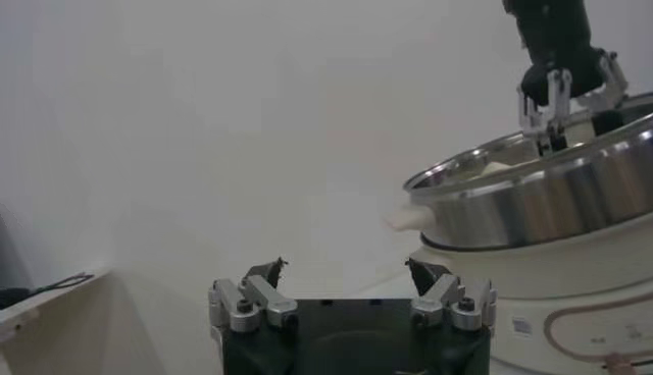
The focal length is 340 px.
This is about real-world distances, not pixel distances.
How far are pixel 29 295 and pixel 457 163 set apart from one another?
0.794 m

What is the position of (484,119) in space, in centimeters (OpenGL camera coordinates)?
(32.9, 14.5, -70.4)

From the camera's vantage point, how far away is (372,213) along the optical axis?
0.729 meters

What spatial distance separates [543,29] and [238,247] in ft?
2.152

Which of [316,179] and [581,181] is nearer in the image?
[581,181]

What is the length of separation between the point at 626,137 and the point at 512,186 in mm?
86

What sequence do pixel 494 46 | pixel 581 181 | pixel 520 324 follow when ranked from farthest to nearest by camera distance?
pixel 494 46 → pixel 520 324 → pixel 581 181

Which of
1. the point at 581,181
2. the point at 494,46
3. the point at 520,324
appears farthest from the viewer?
the point at 494,46

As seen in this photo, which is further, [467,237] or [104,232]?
[104,232]

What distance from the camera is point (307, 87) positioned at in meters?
0.701

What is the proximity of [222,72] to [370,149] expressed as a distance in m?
0.349

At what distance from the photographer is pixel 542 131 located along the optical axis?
0.277 meters

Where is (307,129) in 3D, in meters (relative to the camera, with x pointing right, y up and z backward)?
(-0.043, 0.124, -0.711)

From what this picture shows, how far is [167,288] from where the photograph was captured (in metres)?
0.758

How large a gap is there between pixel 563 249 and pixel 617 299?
0.058m

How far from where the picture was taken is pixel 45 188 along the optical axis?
28.96 inches

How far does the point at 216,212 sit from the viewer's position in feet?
2.412

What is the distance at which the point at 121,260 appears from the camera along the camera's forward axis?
0.751m

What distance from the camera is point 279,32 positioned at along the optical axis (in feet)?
2.258

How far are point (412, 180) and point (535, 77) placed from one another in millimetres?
211

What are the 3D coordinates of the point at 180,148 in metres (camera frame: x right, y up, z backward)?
(-0.318, 0.087, -0.719)

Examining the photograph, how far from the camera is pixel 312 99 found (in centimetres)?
70.4

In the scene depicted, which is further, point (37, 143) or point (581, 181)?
point (37, 143)
